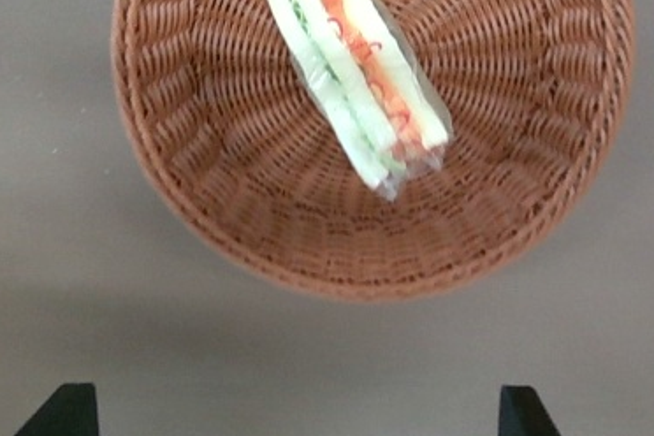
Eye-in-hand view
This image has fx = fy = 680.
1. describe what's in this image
A plastic-wrapped sandwich sits in a round brown woven basket on a plain grey surface, with two dark gripper tips at the bottom edge.
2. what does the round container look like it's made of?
It looks like woven wicker or a wicker-style plastic.
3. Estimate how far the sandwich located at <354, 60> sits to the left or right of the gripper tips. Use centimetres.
right by 1.3 centimeters
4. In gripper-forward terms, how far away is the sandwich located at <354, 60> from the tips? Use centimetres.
about 19.4 centimeters
